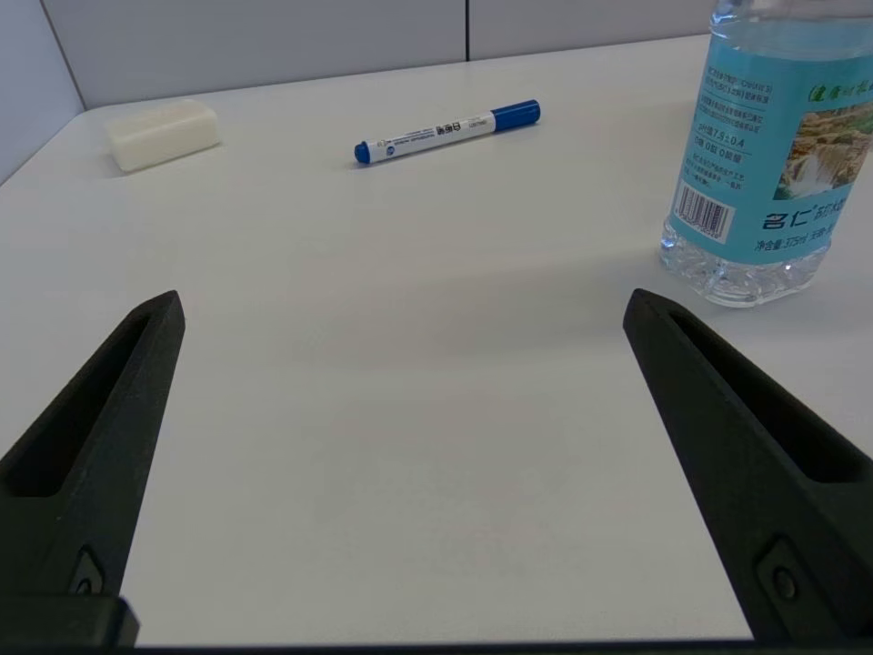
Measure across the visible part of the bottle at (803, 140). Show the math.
Actual span: about 6.6 cm
Endpoints: (699, 90), (860, 168)
Span in pixels = sqrt((860 - 699)^2 + (168 - 90)^2) = 179 px
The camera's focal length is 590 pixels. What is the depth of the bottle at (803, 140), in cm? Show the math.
Distance from the camera = focal length * actual span / span in pixels = 590 * 6.6 / 179 = 21.8 cm
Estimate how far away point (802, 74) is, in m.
0.198
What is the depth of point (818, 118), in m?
0.205
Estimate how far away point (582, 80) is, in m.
0.506
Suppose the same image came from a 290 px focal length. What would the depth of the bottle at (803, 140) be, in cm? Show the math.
Distance from the camera = focal length * actual span / span in pixels = 290 * 6.6 / 179 = 10.7 cm
